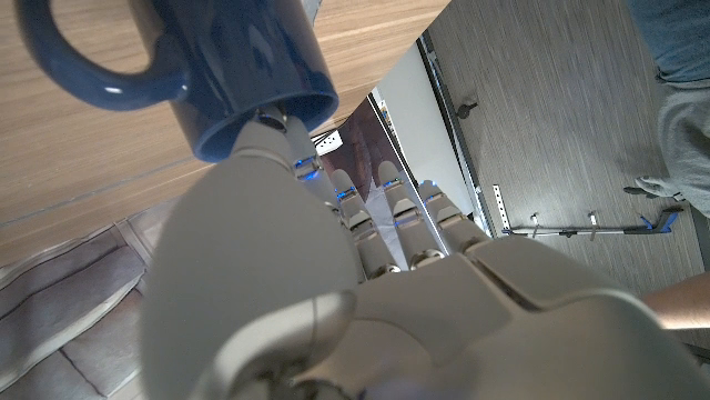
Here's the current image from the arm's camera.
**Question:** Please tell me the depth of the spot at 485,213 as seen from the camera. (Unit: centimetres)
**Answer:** 218.7 centimetres

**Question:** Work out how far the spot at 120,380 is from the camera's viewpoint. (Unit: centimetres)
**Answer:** 59.0 centimetres

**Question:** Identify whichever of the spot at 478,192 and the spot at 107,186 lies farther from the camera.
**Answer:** The spot at 478,192

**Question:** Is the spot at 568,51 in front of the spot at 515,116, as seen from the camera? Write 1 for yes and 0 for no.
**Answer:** 1

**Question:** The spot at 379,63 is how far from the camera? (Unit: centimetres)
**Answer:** 44.5 centimetres

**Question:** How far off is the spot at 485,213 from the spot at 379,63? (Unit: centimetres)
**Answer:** 210.0 centimetres

